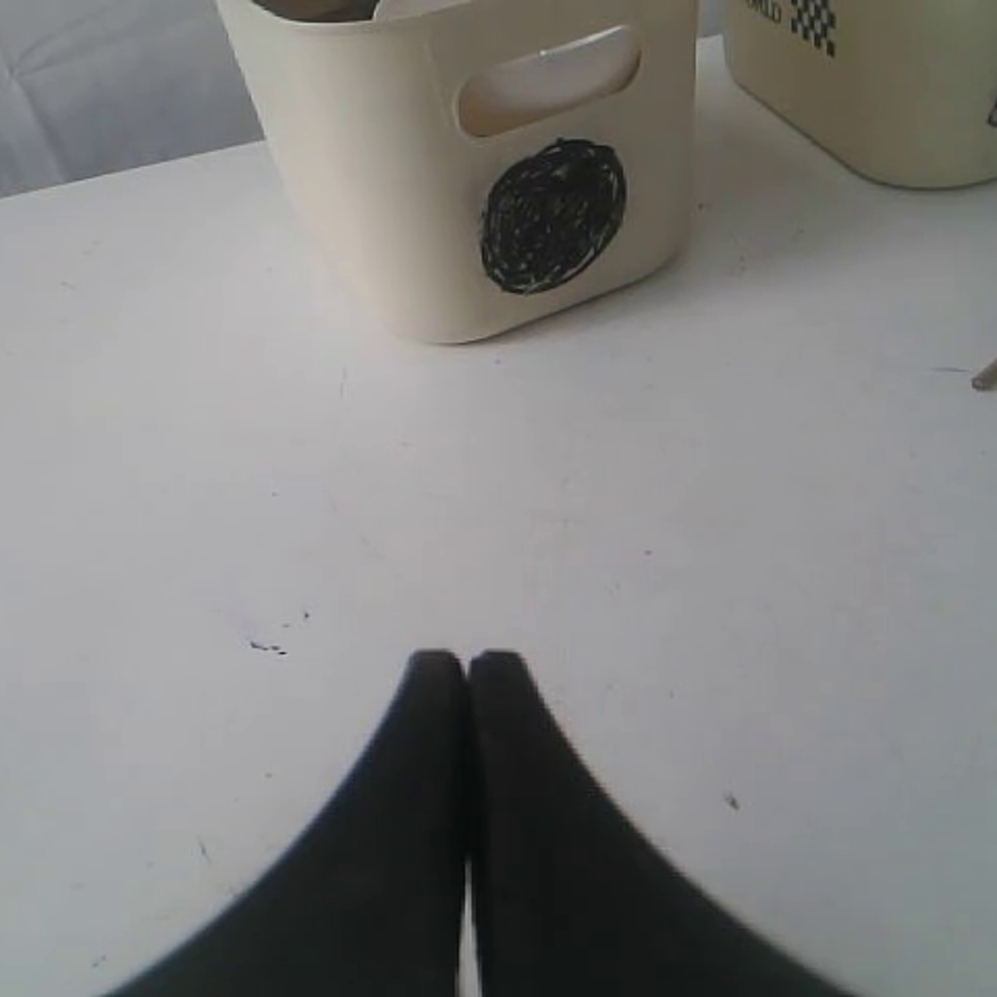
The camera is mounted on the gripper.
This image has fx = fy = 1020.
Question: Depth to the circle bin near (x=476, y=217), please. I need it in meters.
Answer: 0.417

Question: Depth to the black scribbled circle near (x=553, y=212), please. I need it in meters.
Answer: 0.430

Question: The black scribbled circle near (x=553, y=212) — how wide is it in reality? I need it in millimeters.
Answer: 69

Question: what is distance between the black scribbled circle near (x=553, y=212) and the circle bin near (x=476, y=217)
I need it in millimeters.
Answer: 35

